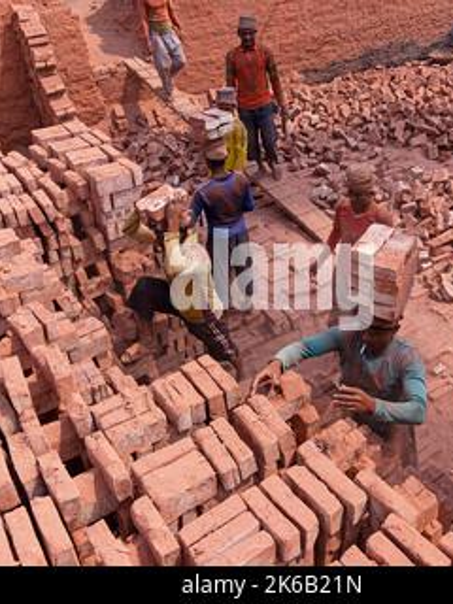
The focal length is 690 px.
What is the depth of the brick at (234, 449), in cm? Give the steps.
Opposite edges: (218, 417), (253, 476)
True size ≈ 32.7 cm
Size in the image = √((253 - 218)² + (476 - 417)²) = 69 px
Distance = focal length × true size / size in the image = 690 × 32.7 / 69 = 327.0 cm
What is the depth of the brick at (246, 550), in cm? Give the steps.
Opposite edges: (208, 562), (275, 561)
True size ≈ 27.6 cm
Size in the image = √((275 - 208)² + (562 - 561)²) = 67 px
Distance = focal length × true size / size in the image = 690 × 27.6 / 67 = 284.2 cm
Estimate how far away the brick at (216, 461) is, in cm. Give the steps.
Opposite edges: (200, 428), (236, 487)
True size ≈ 33.0 cm
Size in the image = √((236 - 200)² + (487 - 428)²) = 69 px
Distance = focal length × true size / size in the image = 690 × 33.0 / 69 = 330.0 cm
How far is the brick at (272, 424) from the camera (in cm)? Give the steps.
Opposite edges: (254, 395), (292, 462)
True size ≈ 38.8 cm
Size in the image = √((292 - 254)² + (462 - 395)²) = 77 px
Distance = focal length × true size / size in the image = 690 × 38.8 / 77 = 347.7 cm
